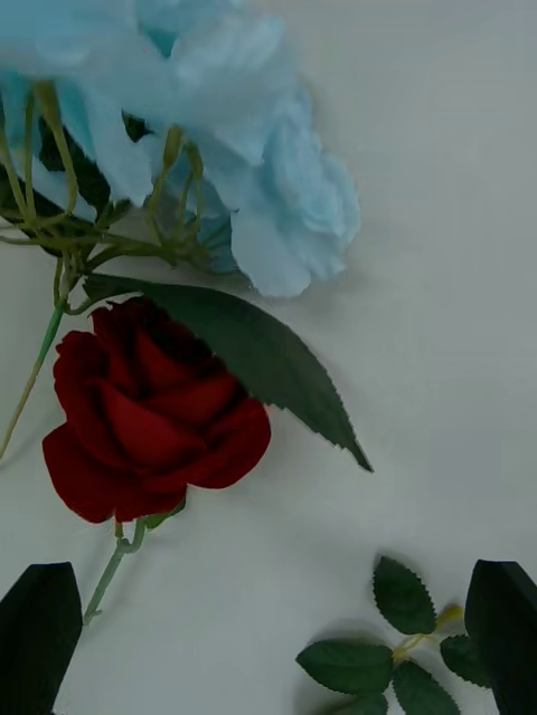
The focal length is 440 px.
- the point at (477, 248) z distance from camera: 16.1cm
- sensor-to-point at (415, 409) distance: 18.7cm
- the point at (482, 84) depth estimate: 14.4cm
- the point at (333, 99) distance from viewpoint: 15.6cm
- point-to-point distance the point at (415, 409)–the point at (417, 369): 1.9cm
